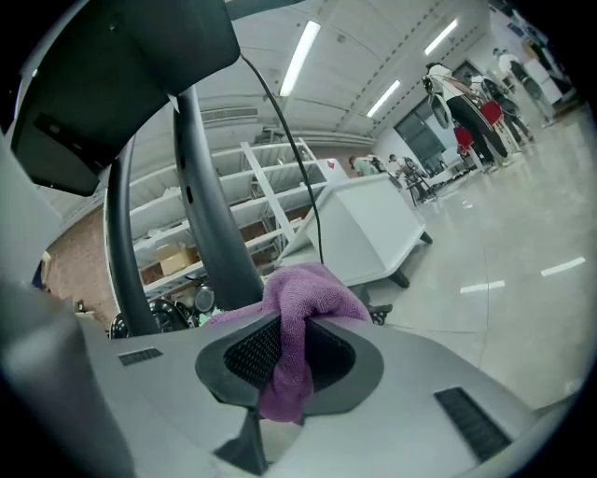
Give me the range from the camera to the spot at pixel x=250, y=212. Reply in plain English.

In this image, the depth of the spot at pixel x=250, y=212 is roughly 1.71 metres.

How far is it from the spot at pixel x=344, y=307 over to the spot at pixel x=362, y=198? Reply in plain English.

The actual distance between the spot at pixel x=344, y=307 and the spot at pixel x=362, y=198 is close to 0.51 metres.

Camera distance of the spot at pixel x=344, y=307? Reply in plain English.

The image puts the spot at pixel x=344, y=307 at a depth of 0.09 metres.

